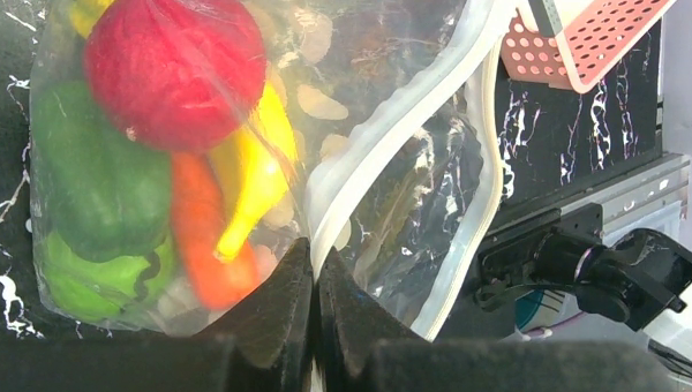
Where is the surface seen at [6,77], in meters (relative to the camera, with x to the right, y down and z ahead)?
(-0.204, -0.071, 0.286)

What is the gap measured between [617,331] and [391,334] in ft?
2.429

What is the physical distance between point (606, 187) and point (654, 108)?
0.127m

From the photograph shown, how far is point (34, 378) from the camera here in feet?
0.101

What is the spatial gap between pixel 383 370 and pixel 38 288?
31.9cm

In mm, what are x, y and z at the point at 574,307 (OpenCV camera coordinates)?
(287, 140, 640)

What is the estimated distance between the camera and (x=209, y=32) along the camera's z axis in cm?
19.0

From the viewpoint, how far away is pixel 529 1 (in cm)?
39.6

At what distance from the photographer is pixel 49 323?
0.326 metres

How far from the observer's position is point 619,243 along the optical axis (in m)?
0.490

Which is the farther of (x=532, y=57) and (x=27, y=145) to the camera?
(x=532, y=57)

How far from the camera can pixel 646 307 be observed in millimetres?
445

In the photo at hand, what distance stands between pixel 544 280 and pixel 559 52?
0.804 feet

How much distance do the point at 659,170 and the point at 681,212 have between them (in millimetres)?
99

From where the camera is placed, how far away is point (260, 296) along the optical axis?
97mm

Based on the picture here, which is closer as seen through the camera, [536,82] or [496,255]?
[536,82]

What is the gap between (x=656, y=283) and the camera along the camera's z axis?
444mm

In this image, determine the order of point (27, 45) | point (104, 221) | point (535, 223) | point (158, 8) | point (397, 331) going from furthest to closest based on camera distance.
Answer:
1. point (535, 223)
2. point (27, 45)
3. point (104, 221)
4. point (158, 8)
5. point (397, 331)

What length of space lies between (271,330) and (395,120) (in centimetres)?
6.3

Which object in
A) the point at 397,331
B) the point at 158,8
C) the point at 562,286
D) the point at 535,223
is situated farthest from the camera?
the point at 535,223

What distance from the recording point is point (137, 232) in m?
0.230

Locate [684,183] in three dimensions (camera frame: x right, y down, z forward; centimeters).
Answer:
(47.5, -1.7, 71.8)

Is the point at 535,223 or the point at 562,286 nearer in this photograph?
the point at 562,286
